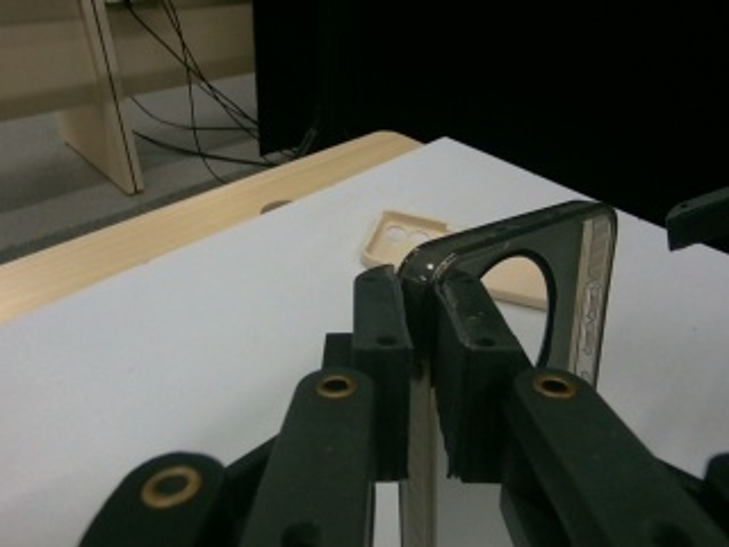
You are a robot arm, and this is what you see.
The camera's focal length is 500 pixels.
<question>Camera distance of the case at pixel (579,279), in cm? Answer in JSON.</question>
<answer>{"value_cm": 12.5}</answer>
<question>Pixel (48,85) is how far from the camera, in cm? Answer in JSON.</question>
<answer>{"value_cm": 137.9}</answer>
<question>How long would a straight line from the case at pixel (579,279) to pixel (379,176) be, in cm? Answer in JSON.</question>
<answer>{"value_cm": 41.9}</answer>
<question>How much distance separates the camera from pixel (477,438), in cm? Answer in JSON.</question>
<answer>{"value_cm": 7.6}</answer>
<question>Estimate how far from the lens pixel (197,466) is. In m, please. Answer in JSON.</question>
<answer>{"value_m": 0.057}</answer>
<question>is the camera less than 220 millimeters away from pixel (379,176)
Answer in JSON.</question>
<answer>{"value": false}</answer>
